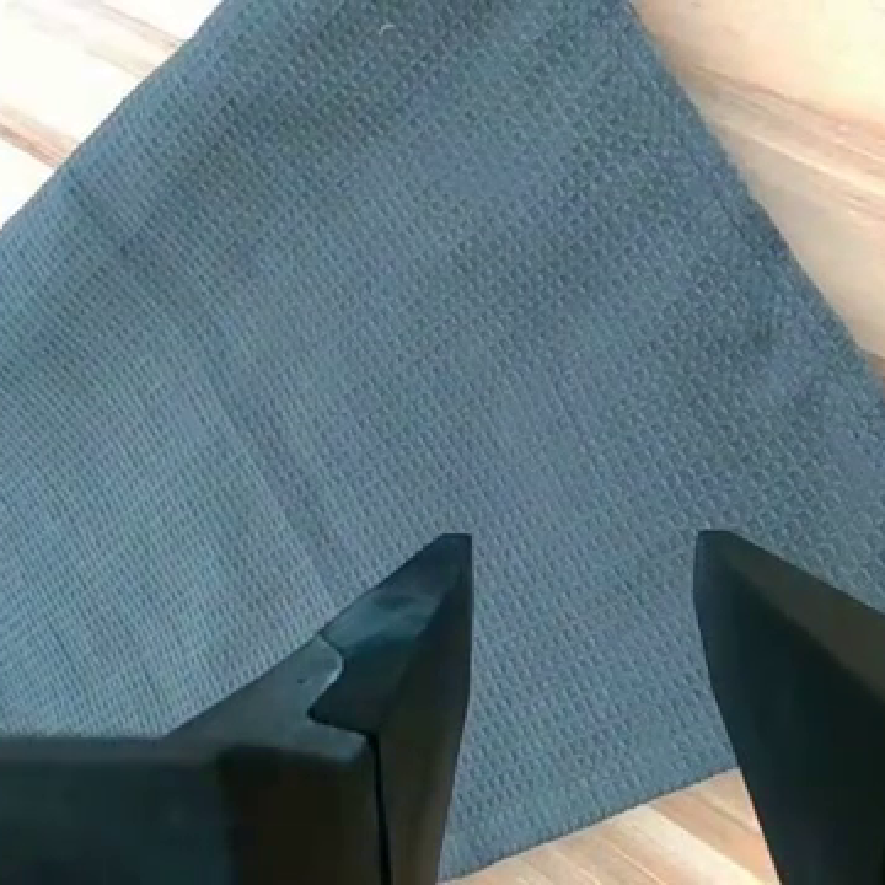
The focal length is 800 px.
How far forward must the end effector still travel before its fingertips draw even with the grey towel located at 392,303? 0.126m
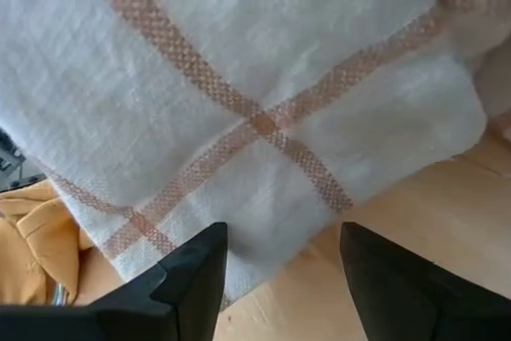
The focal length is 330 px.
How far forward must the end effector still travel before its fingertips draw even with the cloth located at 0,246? 0.199m
